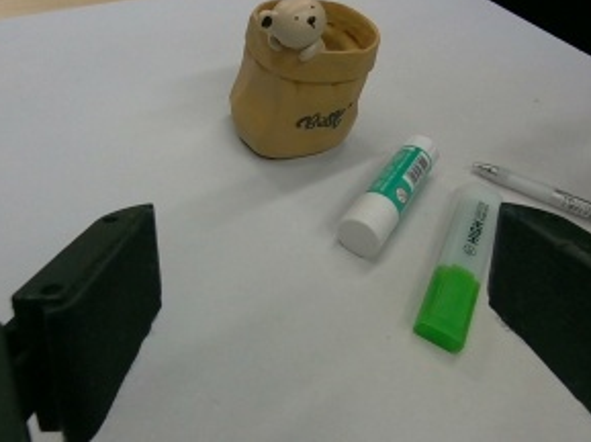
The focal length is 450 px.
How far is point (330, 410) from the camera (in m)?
0.190
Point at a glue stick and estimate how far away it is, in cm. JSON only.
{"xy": [389, 197], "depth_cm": 24.8}
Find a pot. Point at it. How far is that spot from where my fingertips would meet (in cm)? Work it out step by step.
Where the fingertips would meet: pixel (328, 226), depth ~ 11.4 cm
Pot: pixel (303, 78), depth ~ 24.5 cm
Ahead = object depth - fingertip depth = 24.5 - 11.4 = 13.1 cm
Right of the fingertips ~ -0.2 cm
Down from the fingertips ~ -7.3 cm
Distance = sqrt(ahead**2 + right**2 + down**2) = sqrt(13.1**2 + (-0.2)**2 + (-7.3)**2) = 15.0 cm
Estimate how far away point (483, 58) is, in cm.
44.5
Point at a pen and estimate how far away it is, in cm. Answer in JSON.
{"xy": [581, 207], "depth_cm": 29.6}
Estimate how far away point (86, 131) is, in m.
0.277
